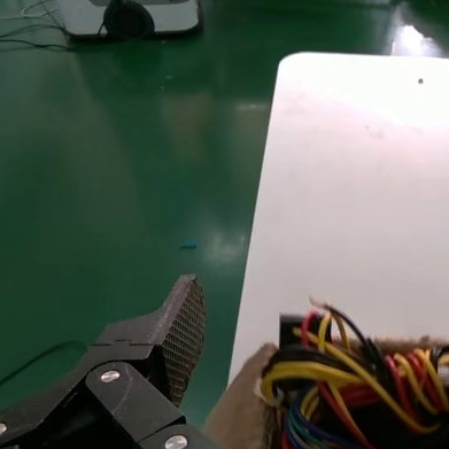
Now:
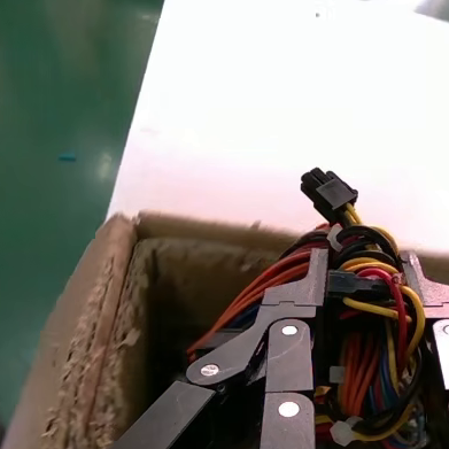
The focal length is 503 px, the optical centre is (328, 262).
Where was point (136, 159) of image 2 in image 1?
[264, 247]
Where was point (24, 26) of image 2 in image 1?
[146, 132]
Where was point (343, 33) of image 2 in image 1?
out of view
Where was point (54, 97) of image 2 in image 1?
[173, 190]
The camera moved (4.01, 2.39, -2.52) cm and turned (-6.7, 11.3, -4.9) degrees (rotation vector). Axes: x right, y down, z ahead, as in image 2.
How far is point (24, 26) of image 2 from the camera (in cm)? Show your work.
Match in image 1: (146, 132)
Lens distortion: small
With the camera's turn undone = (146, 132) rotated by (6.7, -11.3, 4.9) degrees = (29, 28)
Disparity in x = 29 − 24 = 5 px, too small to triangulate
Depth by eye ≈ 168.0 cm
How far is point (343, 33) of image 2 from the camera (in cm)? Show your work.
Match in image 1: out of view, so can't triangulate
Depth by eye ≈ 79.7 cm
